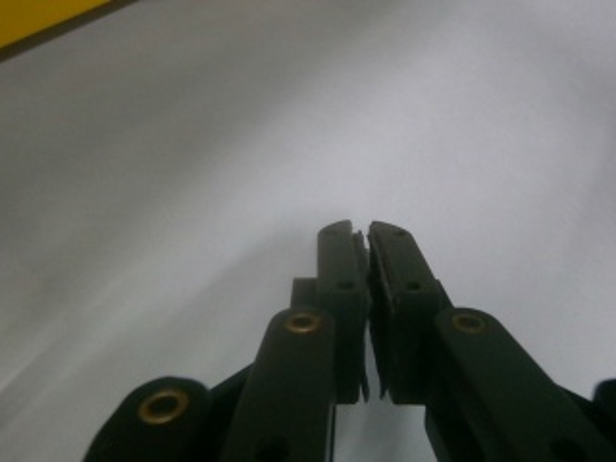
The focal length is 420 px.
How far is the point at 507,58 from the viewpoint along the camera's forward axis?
0.17 meters

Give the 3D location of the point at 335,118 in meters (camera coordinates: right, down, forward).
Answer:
(0.009, -0.038, 0.139)

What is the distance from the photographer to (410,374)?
73 mm

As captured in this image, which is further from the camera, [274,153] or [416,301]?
[274,153]

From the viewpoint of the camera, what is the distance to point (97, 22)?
5.46 inches

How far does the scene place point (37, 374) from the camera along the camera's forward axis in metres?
0.09

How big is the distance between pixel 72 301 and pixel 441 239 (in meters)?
0.10

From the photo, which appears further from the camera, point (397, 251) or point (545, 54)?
point (545, 54)

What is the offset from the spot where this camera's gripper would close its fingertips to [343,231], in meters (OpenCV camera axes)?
(-0.005, -0.007, -0.021)

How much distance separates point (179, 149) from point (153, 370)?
0.203 feet

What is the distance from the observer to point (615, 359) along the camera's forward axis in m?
0.12

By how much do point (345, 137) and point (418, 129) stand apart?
1.09 inches

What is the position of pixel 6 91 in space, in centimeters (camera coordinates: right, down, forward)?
(-8.5, -3.9, 12.0)

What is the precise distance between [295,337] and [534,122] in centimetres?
14.0

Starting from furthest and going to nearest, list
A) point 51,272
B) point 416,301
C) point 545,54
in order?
point 545,54 → point 51,272 → point 416,301

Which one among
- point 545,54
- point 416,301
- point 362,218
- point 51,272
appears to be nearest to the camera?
point 416,301

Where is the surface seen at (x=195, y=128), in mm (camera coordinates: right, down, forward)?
(-34, -31, 126)

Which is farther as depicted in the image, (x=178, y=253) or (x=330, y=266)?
(x=178, y=253)

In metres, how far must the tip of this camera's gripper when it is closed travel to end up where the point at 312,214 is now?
0.02

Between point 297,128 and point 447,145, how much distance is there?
0.172 ft

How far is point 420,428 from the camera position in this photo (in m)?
0.10

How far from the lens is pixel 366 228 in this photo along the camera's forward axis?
0.12 meters

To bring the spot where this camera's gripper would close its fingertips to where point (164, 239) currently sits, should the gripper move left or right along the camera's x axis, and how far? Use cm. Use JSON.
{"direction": "left", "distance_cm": 5.0}

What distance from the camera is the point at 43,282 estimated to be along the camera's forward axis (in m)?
0.10

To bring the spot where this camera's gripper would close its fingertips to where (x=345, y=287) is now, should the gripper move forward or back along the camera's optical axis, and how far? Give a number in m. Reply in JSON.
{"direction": "back", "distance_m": 0.038}

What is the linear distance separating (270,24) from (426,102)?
0.211ft

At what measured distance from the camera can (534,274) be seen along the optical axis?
125 millimetres
